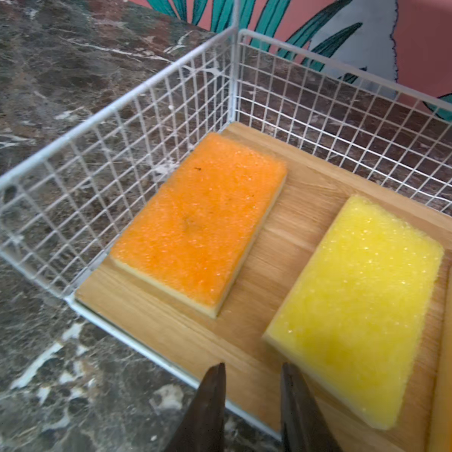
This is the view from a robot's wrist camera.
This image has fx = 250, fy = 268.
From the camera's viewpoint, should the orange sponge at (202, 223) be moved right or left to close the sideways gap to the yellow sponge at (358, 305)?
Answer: right
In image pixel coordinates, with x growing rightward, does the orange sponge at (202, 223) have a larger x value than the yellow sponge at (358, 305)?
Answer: no
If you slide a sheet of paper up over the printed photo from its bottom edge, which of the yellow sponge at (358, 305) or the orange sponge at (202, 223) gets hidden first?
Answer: the yellow sponge
